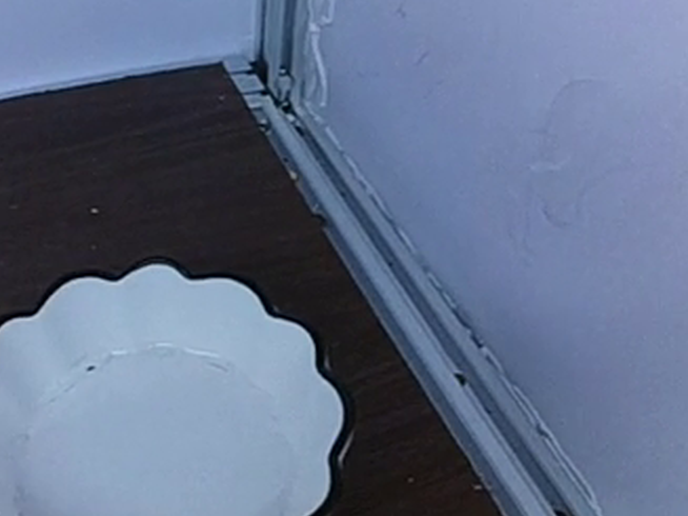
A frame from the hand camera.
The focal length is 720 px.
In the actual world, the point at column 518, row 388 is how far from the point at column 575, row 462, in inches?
2.0 in
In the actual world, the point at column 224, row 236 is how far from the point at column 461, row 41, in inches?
6.3 in
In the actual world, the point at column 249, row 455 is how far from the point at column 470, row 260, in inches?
7.2 in
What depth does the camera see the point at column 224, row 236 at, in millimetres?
366 mm
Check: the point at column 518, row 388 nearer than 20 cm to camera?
No
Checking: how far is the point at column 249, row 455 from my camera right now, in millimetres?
260 mm
